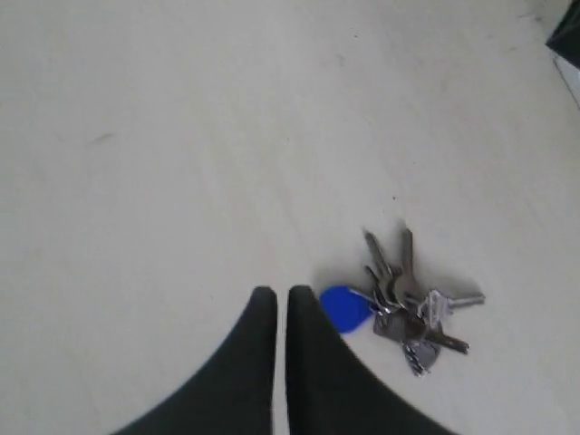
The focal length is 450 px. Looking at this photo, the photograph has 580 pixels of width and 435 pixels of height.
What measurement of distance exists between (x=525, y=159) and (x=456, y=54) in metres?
0.09

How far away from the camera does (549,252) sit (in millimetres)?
302

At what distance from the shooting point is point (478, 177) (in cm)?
31.2

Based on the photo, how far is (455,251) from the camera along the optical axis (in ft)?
0.98

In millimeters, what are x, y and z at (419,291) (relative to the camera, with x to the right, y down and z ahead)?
(85, 61, 291)

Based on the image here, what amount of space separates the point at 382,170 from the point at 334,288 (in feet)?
0.29

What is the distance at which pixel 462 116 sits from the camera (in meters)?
0.32

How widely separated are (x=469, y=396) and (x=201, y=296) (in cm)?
17.8

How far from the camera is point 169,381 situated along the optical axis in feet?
0.89

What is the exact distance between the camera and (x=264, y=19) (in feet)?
1.10

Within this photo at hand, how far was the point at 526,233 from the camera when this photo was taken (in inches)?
11.98

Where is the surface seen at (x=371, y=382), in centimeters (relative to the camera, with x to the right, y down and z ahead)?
(1.4, 3.1, 7.4)

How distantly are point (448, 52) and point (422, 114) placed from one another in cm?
5.4

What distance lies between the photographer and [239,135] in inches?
12.31
